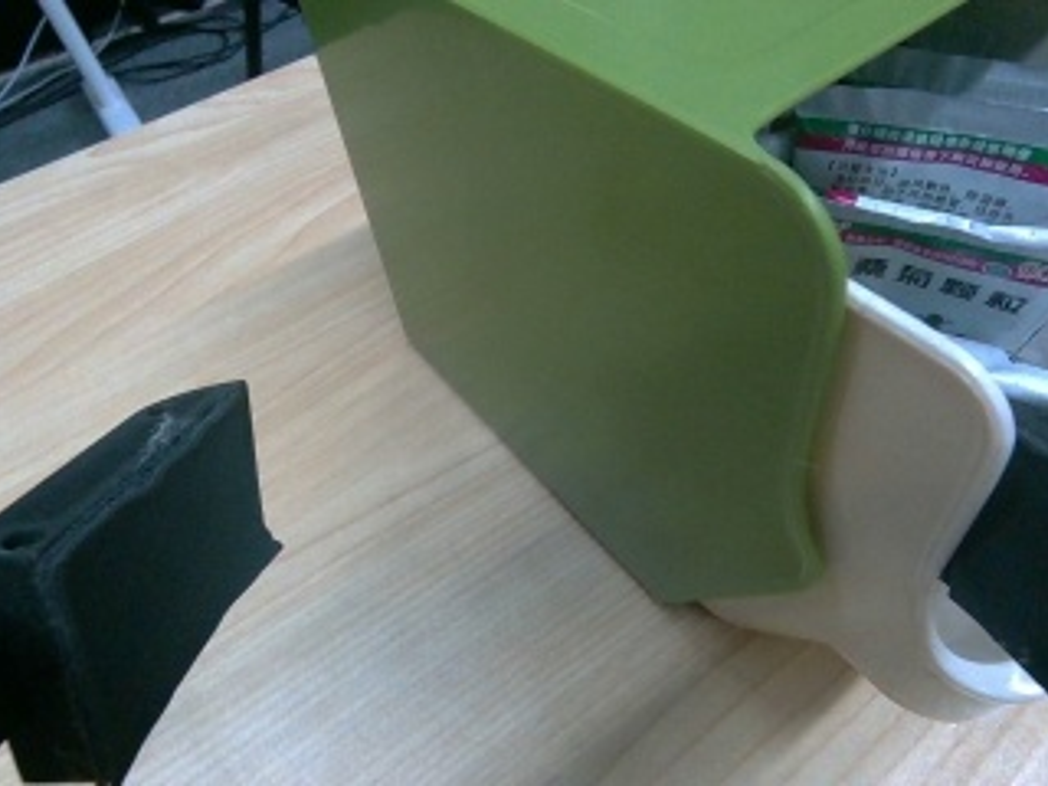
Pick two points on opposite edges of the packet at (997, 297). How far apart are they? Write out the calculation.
Physical span: about 2.2 cm
Edge pixels: (991, 341), (1007, 228)
Span in the image = sqrt((1007 - 991)^2 + (341 - 228)^2) = 114 px
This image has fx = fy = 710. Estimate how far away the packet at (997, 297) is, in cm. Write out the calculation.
Distance from the camera = focal length * physical span / span in the image = 710 * 2.2 / 114 = 13.7 cm
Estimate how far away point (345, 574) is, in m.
0.19
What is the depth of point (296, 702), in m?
0.17
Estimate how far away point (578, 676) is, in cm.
16.9
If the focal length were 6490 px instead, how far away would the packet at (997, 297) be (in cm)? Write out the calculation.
Distance from the camera = focal length * physical span / span in the image = 6490 * 2.2 / 114 = 125.2 cm
